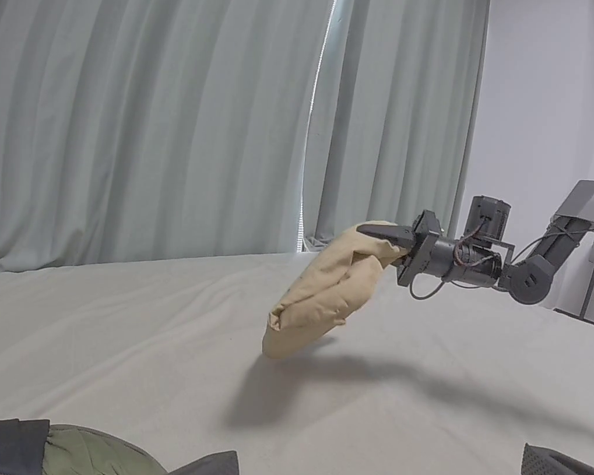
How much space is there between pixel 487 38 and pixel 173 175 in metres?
2.40

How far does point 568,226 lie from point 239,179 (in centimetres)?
116.2

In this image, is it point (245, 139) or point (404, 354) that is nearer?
point (404, 354)

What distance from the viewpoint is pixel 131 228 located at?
1.10m

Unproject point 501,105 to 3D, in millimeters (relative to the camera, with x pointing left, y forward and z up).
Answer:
(-1393, 1839, 1042)

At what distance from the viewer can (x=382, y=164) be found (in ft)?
5.57

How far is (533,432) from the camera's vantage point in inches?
11.32

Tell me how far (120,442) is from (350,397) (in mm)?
303

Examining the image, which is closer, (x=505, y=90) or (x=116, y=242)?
(x=116, y=242)

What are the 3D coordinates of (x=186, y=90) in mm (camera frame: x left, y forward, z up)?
(416, 1098, 543)

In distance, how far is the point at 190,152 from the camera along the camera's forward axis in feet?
3.80

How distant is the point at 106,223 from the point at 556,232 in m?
1.27

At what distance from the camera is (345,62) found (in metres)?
1.41

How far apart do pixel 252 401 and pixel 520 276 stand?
410 millimetres

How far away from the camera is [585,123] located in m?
1.50

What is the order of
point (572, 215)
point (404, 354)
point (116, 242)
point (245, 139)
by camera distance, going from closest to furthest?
point (572, 215) → point (404, 354) → point (116, 242) → point (245, 139)

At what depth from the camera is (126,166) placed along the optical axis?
1.06 meters

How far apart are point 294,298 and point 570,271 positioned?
8.369 feet

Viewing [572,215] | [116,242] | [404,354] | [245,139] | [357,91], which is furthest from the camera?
[357,91]

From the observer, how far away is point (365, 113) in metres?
1.50

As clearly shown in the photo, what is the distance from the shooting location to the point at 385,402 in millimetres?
381

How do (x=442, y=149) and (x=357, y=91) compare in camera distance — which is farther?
(x=442, y=149)

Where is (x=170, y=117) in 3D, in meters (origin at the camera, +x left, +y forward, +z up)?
(0.465, 1.093, 0.439)
